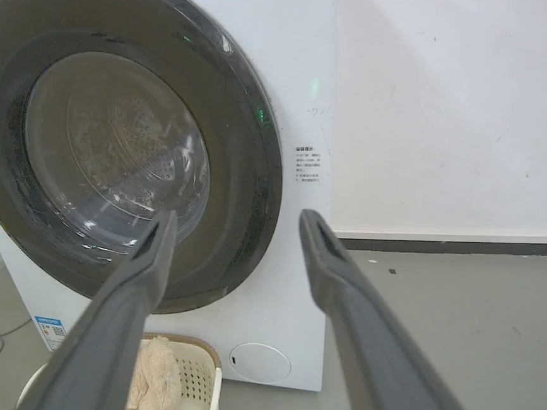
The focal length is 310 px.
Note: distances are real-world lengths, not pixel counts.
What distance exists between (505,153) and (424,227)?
0.904ft

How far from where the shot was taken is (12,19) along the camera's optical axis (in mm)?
314

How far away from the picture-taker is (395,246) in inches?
39.75

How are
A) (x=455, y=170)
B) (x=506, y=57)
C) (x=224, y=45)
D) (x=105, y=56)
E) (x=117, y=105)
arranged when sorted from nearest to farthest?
(x=224, y=45) → (x=105, y=56) → (x=117, y=105) → (x=506, y=57) → (x=455, y=170)

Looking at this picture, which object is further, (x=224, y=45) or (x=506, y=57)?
(x=506, y=57)

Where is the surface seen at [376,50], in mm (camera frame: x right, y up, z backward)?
(248, 373, -774)

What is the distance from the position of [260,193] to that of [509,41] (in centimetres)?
75.6

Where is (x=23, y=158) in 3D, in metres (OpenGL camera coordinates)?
(-0.394, 0.073, -0.433)

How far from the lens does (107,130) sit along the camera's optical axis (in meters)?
0.45

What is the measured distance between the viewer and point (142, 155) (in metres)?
0.47

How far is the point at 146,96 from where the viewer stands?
41.0 cm

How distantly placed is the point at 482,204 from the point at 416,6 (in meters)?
0.55

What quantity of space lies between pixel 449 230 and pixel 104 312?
1.06 meters

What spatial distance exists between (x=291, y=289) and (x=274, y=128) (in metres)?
0.26

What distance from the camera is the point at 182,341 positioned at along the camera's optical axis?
53.1 centimetres

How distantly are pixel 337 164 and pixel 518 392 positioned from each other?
0.62 meters

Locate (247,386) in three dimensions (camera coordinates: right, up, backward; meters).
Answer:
(-0.052, -0.367, -0.620)

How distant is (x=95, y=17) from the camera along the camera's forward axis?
0.31m

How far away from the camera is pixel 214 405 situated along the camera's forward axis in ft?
1.35

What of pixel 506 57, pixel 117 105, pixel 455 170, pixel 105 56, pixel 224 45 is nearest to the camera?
pixel 224 45

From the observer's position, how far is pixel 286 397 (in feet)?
1.98

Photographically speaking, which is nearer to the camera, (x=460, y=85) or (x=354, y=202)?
(x=460, y=85)

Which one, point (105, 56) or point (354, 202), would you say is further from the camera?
point (354, 202)
